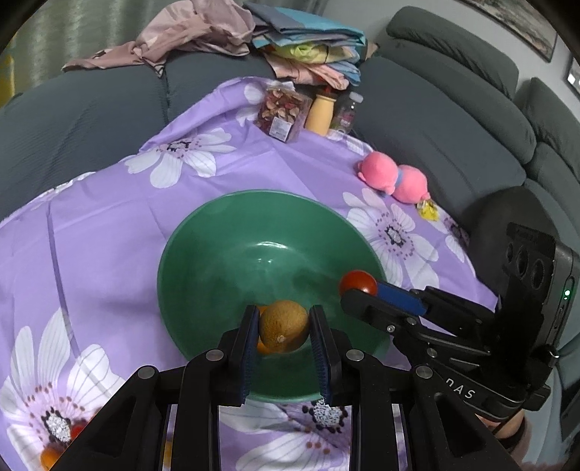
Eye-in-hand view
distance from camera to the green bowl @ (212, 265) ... 10 inches
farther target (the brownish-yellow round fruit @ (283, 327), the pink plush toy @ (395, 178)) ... the pink plush toy
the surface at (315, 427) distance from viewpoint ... 6 inches
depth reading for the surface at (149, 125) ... 15 inches
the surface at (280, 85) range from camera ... 18 inches
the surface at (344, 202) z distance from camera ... 16 inches
